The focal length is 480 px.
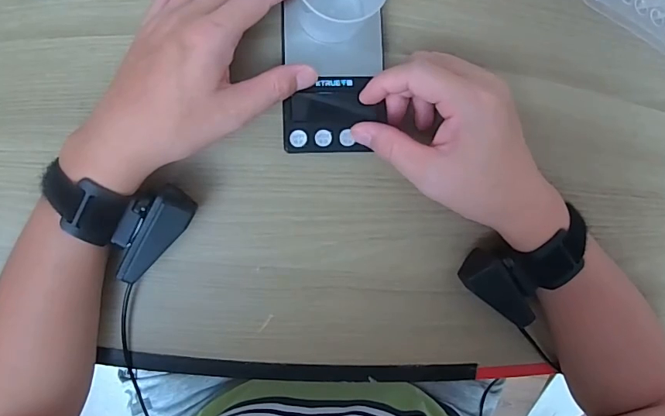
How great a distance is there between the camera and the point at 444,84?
0.28m

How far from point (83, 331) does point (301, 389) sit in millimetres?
196

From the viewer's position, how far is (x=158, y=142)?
26.3cm

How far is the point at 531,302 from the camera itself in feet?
1.15

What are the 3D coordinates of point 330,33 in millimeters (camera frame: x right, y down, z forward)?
(-1, -120, 314)

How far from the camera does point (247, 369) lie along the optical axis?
13.76 inches

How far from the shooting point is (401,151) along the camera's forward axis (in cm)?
30.1

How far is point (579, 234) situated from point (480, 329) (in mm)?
114

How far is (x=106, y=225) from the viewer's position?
0.894ft

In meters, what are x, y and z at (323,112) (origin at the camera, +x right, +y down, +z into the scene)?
(-0.006, -0.065, 0.320)

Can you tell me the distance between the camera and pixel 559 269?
0.998ft

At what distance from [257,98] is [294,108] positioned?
3.8cm

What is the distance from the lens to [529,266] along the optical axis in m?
0.32

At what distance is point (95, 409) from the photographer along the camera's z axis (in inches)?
40.83

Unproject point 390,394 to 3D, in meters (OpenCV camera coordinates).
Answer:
(0.056, 0.175, 0.422)

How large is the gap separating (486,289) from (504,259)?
0.98 inches
